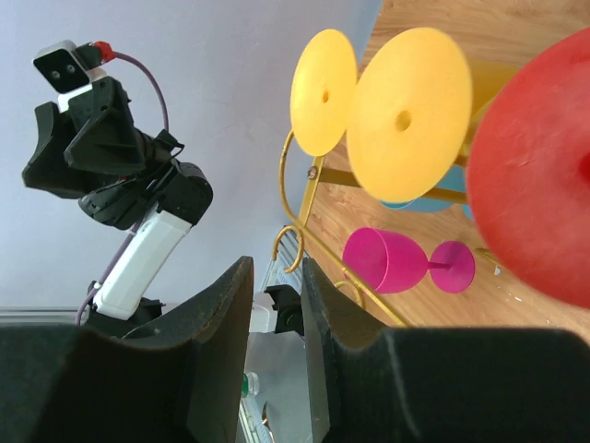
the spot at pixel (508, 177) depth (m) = 0.11
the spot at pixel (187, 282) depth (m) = 0.95
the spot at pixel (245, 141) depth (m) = 0.83
